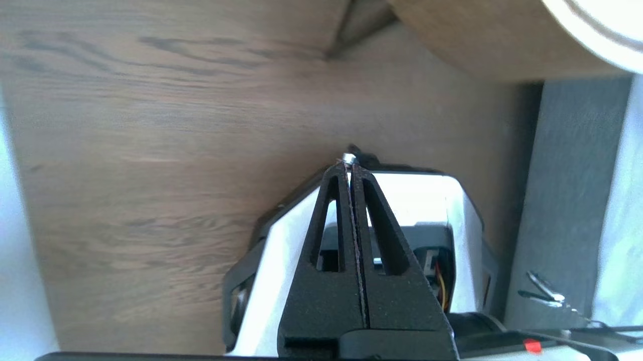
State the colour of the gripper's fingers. The gripper's fingers are black.
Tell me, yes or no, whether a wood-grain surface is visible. Yes, it is visible.
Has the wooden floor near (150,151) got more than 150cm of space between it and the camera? Nope.
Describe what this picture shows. A pair of tapered gripper fingers points over a white and black device on a brown wood-grain surface, with a rounded brown object with a white rim at the top right.
